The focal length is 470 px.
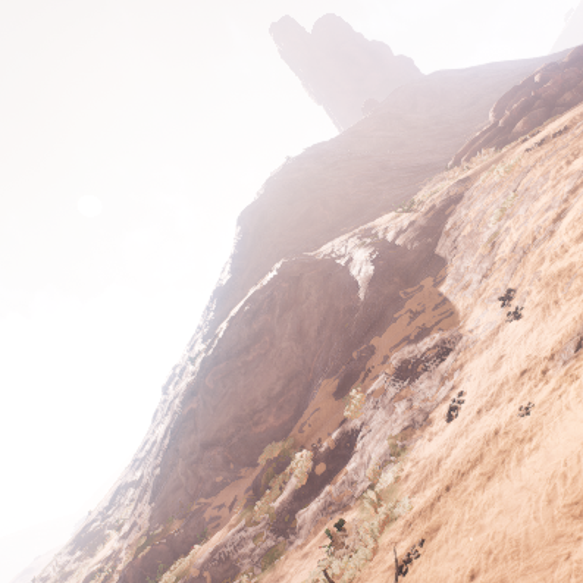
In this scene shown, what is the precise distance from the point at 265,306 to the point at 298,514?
1355 cm

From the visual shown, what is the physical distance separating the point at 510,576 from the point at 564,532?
2.75 ft

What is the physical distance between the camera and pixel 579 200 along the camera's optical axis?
1130 centimetres

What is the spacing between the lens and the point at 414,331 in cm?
1517

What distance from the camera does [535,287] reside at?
10793 millimetres

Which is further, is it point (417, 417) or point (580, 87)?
point (580, 87)

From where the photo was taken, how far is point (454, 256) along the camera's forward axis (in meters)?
16.6

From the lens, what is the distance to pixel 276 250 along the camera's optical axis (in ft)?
122

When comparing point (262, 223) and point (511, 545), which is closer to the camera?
point (511, 545)

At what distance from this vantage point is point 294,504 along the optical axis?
48.8 ft

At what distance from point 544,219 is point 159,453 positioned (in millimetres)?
23666

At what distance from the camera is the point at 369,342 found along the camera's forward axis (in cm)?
1826

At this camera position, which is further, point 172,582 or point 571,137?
point 172,582

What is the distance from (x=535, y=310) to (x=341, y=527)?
6.92 metres

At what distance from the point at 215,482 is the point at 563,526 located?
19.0 m

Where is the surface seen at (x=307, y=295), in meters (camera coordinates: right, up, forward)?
(0.96, -0.23, 24.77)

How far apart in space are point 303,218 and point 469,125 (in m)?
25.7

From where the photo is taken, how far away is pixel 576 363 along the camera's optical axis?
7.47 meters

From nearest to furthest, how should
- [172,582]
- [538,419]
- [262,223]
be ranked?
[538,419] → [172,582] → [262,223]

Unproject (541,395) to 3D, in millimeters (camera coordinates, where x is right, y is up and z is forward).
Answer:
(4426, -1848, 7811)

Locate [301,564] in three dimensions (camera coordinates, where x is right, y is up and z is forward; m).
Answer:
(0.33, -7.13, 12.35)

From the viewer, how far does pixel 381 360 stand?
15554 mm

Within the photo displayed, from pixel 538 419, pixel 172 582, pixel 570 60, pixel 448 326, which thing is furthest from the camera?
pixel 570 60
